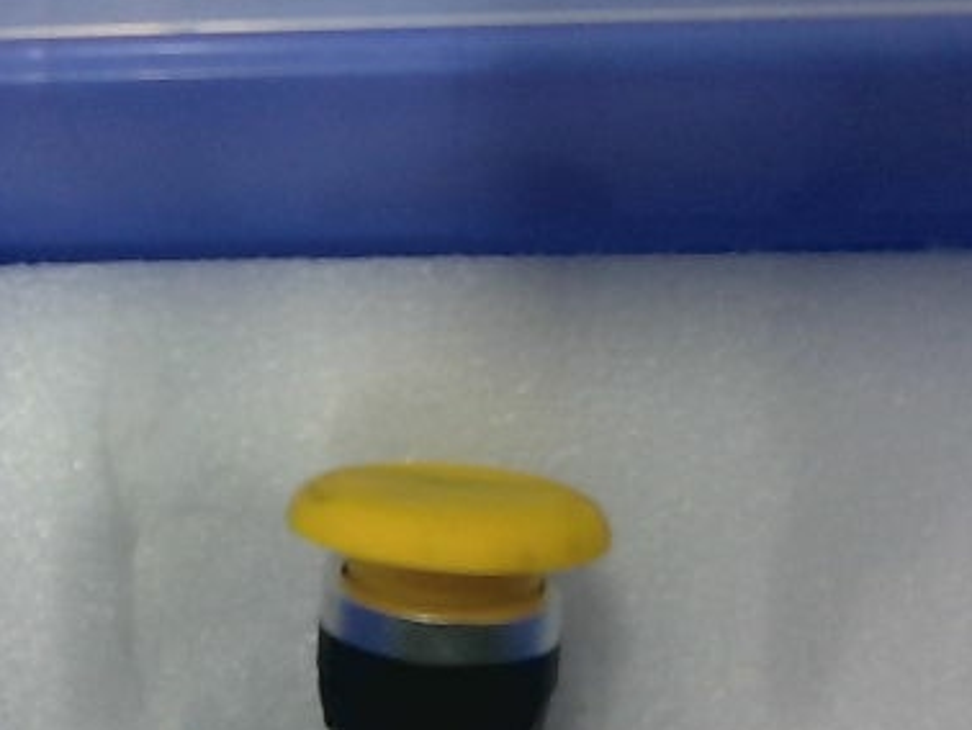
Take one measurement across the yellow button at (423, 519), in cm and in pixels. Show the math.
Physical size: about 3.7 cm
Edges: (289, 519), (603, 519)
Size in the image = 603 - 289 = 314 px
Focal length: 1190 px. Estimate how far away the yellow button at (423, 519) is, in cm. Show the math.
Distance from the camera = focal length * physical size / size in the image = 1190 * 3.7 / 314 = 14.0 cm
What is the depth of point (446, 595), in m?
0.134
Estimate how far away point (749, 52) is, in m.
0.123
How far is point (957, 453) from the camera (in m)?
0.161
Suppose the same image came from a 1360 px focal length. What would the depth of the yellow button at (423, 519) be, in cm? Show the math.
Distance from the camera = focal length * physical size / size in the image = 1360 * 3.7 / 314 = 16.0 cm
